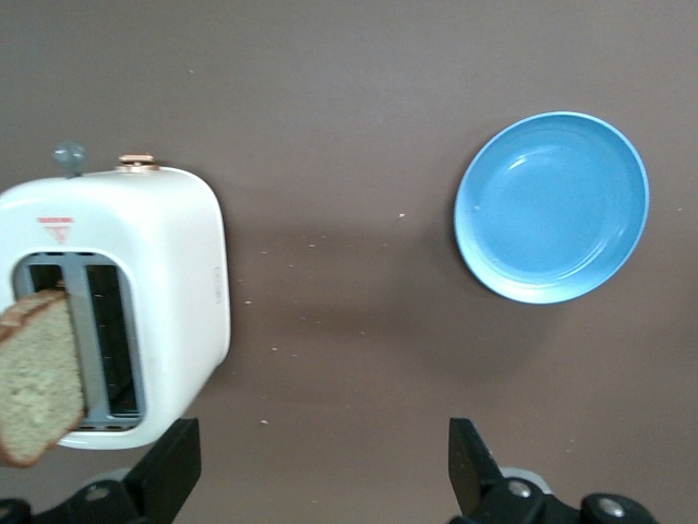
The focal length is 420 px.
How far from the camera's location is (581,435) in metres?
0.532

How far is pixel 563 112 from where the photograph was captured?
1.337ft

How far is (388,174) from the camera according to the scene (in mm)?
448

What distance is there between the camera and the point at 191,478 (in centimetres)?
14.1

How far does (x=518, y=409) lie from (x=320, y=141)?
1.310 feet

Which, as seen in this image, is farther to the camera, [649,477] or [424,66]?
[649,477]

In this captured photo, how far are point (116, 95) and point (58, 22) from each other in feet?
0.265

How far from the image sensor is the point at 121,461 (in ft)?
1.781

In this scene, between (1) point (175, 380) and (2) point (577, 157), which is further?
(2) point (577, 157)

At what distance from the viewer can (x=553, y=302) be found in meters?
0.457

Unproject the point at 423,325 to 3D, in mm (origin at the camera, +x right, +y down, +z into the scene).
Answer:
(83, 69, 493)

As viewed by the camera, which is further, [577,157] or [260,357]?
[260,357]

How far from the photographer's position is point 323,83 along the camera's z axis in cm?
42.5

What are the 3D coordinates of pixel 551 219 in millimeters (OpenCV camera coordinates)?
(214, -50, 454)

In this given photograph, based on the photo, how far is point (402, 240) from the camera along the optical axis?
1.530 ft

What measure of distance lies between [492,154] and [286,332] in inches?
11.74

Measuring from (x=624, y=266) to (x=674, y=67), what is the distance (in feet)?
0.682
